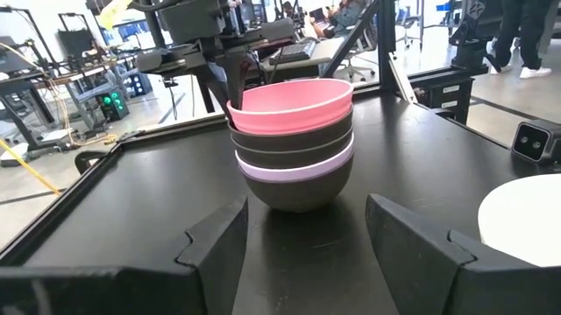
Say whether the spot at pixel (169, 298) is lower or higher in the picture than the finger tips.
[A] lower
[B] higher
A
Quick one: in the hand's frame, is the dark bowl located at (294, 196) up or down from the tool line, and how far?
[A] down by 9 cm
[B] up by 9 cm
A
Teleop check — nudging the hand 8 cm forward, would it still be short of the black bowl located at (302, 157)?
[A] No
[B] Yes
B
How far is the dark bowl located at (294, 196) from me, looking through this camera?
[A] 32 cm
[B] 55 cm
A
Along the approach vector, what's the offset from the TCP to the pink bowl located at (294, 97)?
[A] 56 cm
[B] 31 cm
B
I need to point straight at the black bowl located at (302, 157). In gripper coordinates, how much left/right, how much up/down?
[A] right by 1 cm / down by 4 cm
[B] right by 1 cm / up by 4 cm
A
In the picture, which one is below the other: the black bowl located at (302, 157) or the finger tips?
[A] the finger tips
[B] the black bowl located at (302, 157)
A
